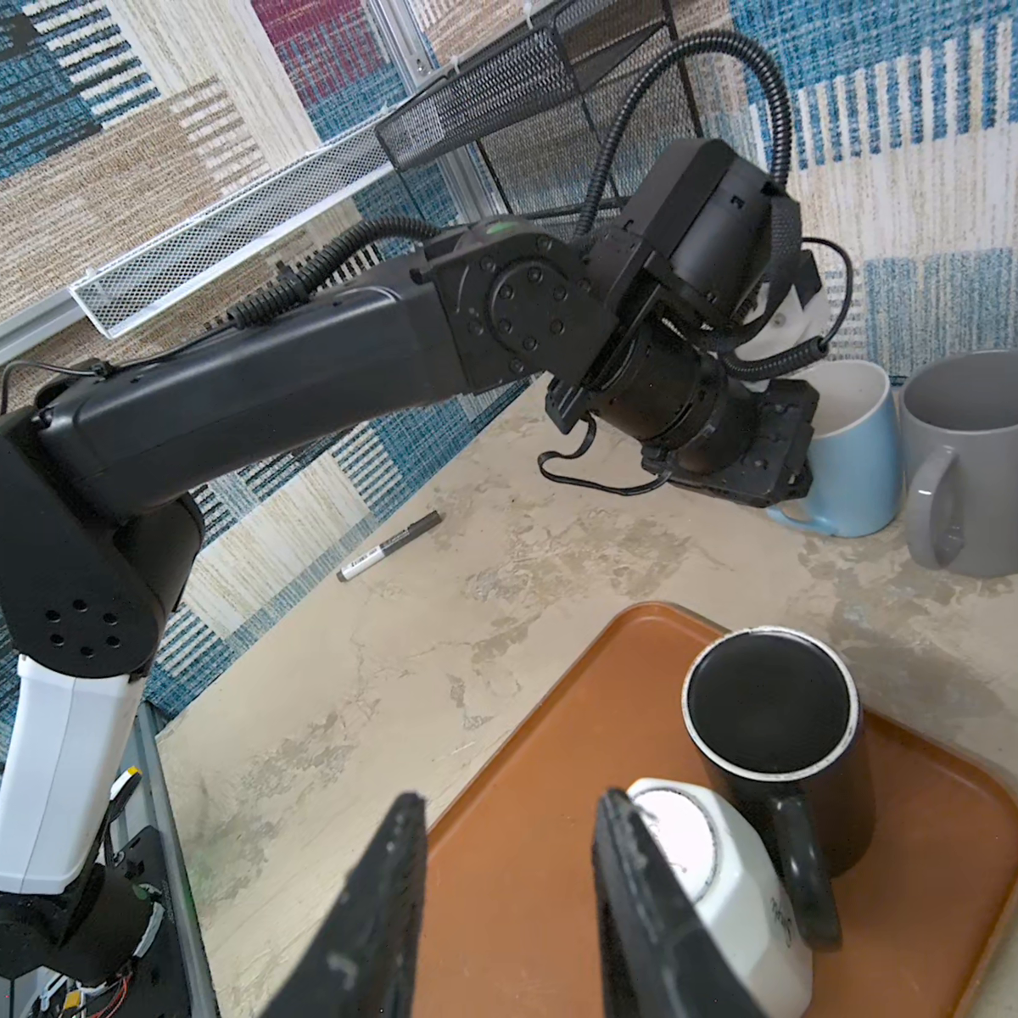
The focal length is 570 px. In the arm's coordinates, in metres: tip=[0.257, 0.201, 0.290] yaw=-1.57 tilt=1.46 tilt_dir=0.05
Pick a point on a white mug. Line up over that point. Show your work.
White mug: at (709, 842)
Where the gripper would land: below the image
Offset right in the image ≈ 0.017 m
Offset up in the image ≈ 0.069 m
Image right, in the arm's axes = (cos(yaw), sin(yaw)) = (cos(-1.57), sin(-1.57)) = (0.001, -1.000)
Image up, in the arm's axes = (-sin(yaw), cos(yaw)) = (1.000, 0.001)
Move = offset right × image right + offset up × image up = 0.017 × (0.001, -1.000) + 0.069 × (1.000, 0.001) = (0.069, -0.017) m
New position = tip + move = (0.257, 0.201) + (0.069, -0.017) = (0.326, 0.184) m
Length of the move = √(0.069² + (-0.017)²) = 0.071 m
Lined up to begin with (within 0.02 m)? 0.071 ≥ 0.02, so no
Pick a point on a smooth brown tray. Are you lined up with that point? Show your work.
Smooth brown tray: at (930, 896)
Where the gripper would land: below the image
Offset right in the image ≈ 0.102 m
Offset up in the image ≈ 0.079 m
Image right, in the arm's axes = (cos(yaw), sin(yaw)) = (cos(-1.57), sin(-1.57)) = (0.001, -1.000)
Image up, in the arm's axes = (-sin(yaw), cos(yaw)) = (1.000, 0.001)
Move = offset right × image right + offset up × image up = 0.102 × (0.001, -1.000) + 0.079 × (1.000, 0.001) = (0.079, -0.102) m
New position = tip + move = (0.257, 0.201) + (0.079, -0.102) = (0.336, 0.099) m
Length of the move = √(0.079² + (-0.102)²) = 0.129 m
Lined up (within 0.02 m)? 0.129 ≥ 0.02, so no
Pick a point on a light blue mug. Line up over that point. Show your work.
Light blue mug: at (851, 503)
Where the gripper would land: below the image
Offset right in the image ≈ 0.173 m
Offset up in the image ≈ 0.294 m
Image right, in the arm's axes = (cos(yaw), sin(yaw)) = (cos(-1.57), sin(-1.57)) = (0.001, -1.000)
Image up, in the arm's axes = (-sin(yaw), cos(yaw)) = (1.000, 0.001)
Move = offset right × image right + offset up × image up = 0.173 × (0.001, -1.000) + 0.294 × (1.000, 0.001) = (0.294, -0.173) m
New position = tip + move = (0.257, 0.201) + (0.294, -0.173) = (0.551, 0.028) m
Length of the move = √(0.294² + (-0.173)²) = 0.341 m
Lined up to begin with (within 0.02 m)? 0.341 ≥ 0.02, so no
